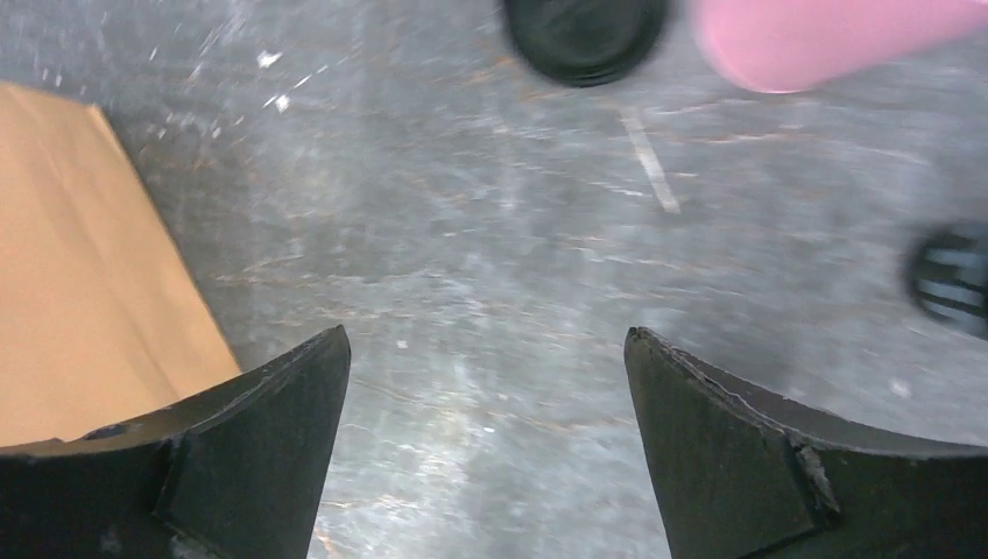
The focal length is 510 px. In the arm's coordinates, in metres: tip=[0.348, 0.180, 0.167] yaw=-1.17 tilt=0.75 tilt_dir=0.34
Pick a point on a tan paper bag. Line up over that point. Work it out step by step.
Tan paper bag: at (114, 348)
Going straight down, the gripper lands at: (475, 272)
Error right in the picture ≈ -0.164 m
Error up in the picture ≈ -0.024 m
Picture right, in the arm's axes = (cos(yaw), sin(yaw)) = (cos(-1.17), sin(-1.17)) = (0.390, -0.921)
Picture up, in the arm's axes = (-sin(yaw), cos(yaw)) = (0.921, 0.390)
Move = error right · picture right + error up · picture up = -0.164 · (0.390, -0.921) + (-0.024) · (0.921, 0.390) = (-0.086, 0.142) m
Goal = tip + move = (0.348, 0.180) + (-0.086, 0.142) = (0.262, 0.322) m
Length of the move = √((-0.086)² + 0.142²) = 0.166 m
Lined up to begin with (within 0.02 m)? 0.166 ≥ 0.02, so no
